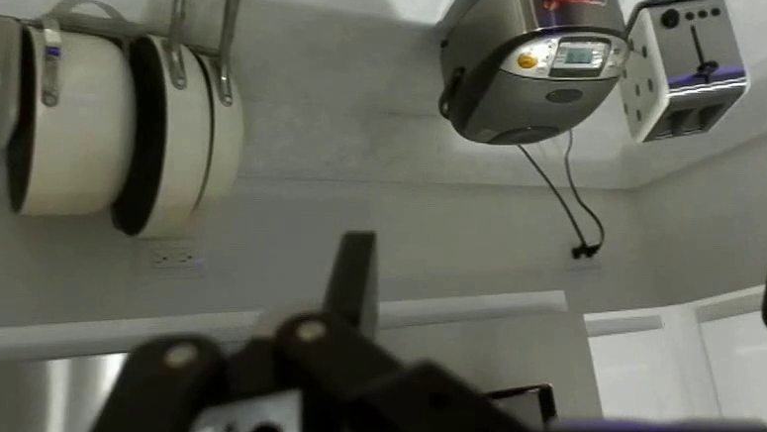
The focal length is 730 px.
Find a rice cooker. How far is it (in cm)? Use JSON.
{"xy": [534, 51], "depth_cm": 99.4}
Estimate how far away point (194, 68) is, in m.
1.02
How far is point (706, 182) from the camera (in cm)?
172.7
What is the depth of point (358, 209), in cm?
143.9
